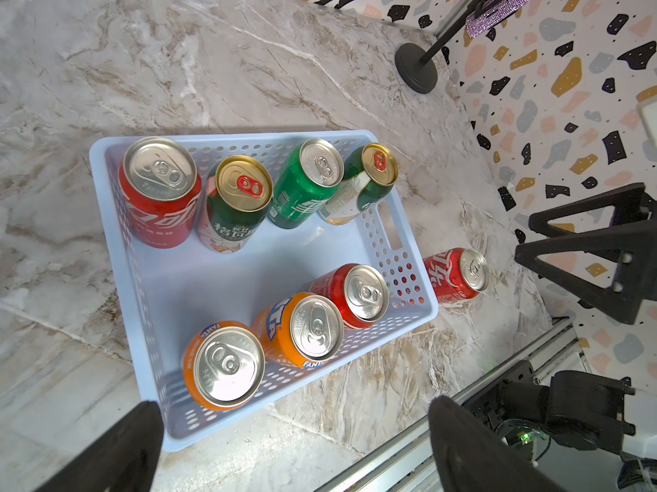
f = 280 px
lateral and vertical gripper move to the bright green can @ (311,176): Right by 1.8 cm, then up by 2.8 cm.
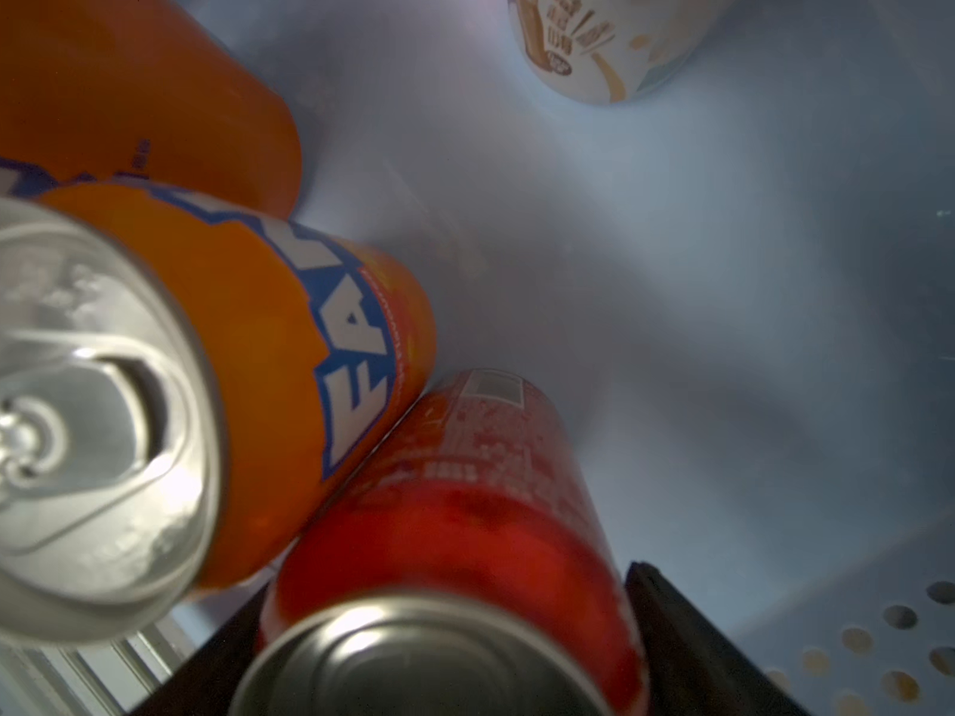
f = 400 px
lateral and vertical gripper move to the orange can @ (54,90): Left by 7.4 cm, then up by 9.5 cm.
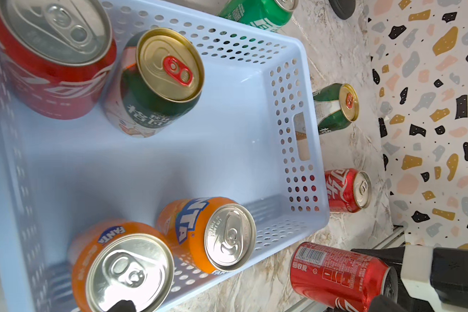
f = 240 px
lateral and vertical gripper move to the gold-topped can @ (155,88): Left by 7.2 cm, then up by 6.0 cm.
